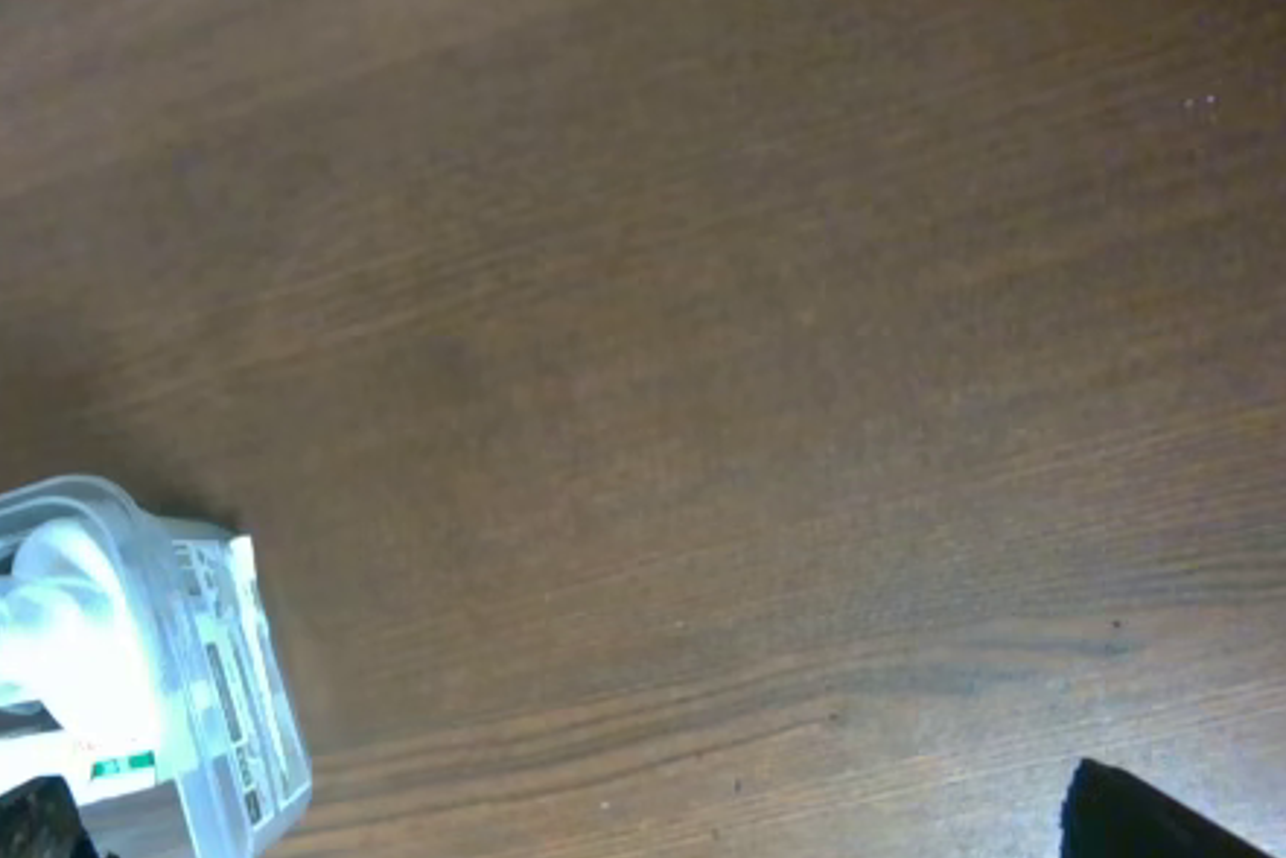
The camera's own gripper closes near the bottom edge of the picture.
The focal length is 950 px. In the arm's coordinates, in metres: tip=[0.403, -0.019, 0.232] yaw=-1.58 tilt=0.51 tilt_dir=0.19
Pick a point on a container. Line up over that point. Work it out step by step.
Container: pixel (205, 806)
Where the gripper would land: (613, 632)
Error right in the image: about -0.105 m
Error up in the image: about -0.040 m
Image right, in the arm's axes = (cos(yaw), sin(yaw)) = (cos(-1.58), sin(-1.58)) = (-0.009, -1.000)
Image up, in the arm's axes = (-sin(yaw), cos(yaw)) = (1.000, -0.009)
Move = error right * image right + error up * image up = -0.105 * (-0.009, -1.000) + (-0.040) * (1.000, -0.009) = (-0.039, 0.105) m
New position = tip + move = (0.403, -0.019) + (-0.039, 0.105) = (0.364, 0.086) m
Length of the move = sqrt((-0.039)^2 + 0.105^2) = 0.112 m
Lined up before the move (within 0.02 m)? 0.112 >= 0.02, so no
